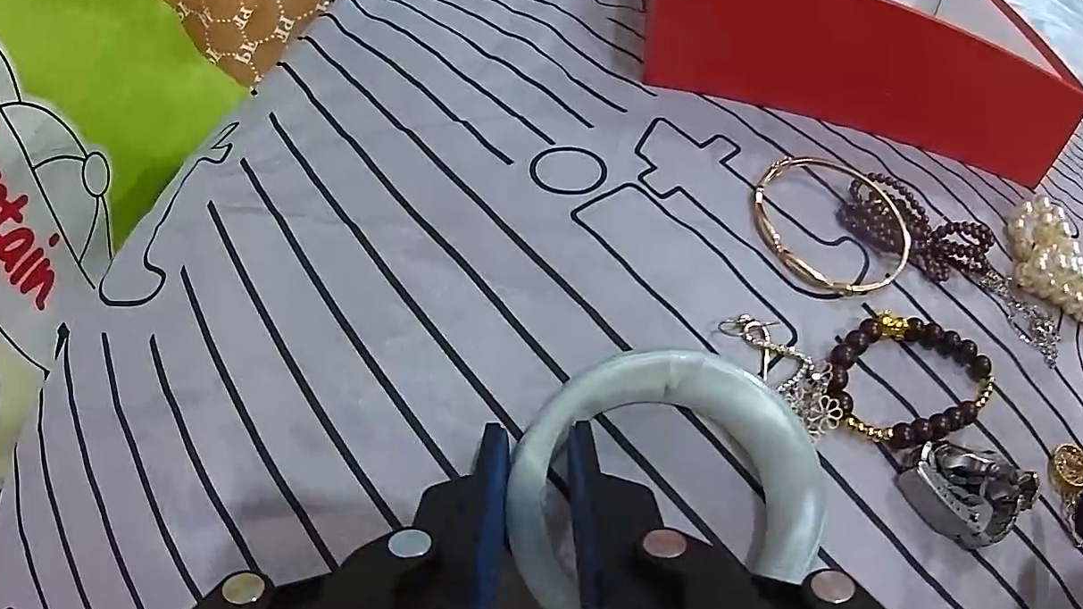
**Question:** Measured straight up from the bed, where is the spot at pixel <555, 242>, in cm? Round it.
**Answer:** 0 cm.

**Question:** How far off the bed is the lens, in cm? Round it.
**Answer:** 13 cm.

